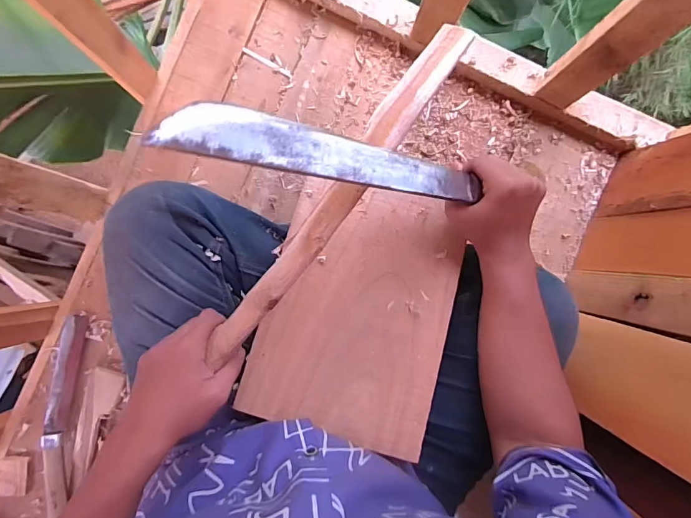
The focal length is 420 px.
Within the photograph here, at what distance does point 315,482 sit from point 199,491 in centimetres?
13.9

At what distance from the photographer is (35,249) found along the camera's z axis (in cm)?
197.5

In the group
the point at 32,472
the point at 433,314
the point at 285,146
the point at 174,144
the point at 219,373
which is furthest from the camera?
the point at 32,472

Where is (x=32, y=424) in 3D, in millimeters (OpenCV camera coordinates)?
(-496, 262, 655)

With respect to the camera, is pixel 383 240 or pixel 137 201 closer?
pixel 137 201

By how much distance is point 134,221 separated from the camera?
416mm

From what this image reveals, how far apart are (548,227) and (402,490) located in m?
0.463

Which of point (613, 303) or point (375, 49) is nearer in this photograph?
point (613, 303)

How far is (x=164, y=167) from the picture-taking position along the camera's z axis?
650mm

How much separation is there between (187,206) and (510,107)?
0.509 metres

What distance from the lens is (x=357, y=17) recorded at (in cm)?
63.1

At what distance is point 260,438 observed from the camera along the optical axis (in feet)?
1.328

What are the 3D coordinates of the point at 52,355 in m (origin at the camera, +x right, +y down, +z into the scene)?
(-0.460, 0.151, 0.648)

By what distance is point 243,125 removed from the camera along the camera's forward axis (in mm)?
309

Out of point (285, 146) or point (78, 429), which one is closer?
point (285, 146)

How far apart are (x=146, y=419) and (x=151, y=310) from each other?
0.119 m

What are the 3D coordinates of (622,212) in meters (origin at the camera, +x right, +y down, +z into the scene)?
(0.384, -0.065, 0.606)

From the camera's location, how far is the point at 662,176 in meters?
0.561

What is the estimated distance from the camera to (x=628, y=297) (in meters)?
0.537

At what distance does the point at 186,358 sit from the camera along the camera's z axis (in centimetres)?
38.8

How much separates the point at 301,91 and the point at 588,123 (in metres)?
0.434

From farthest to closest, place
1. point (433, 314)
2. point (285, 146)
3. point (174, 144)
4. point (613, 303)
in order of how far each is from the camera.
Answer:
point (613, 303), point (433, 314), point (285, 146), point (174, 144)

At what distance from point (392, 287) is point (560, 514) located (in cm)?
25.1
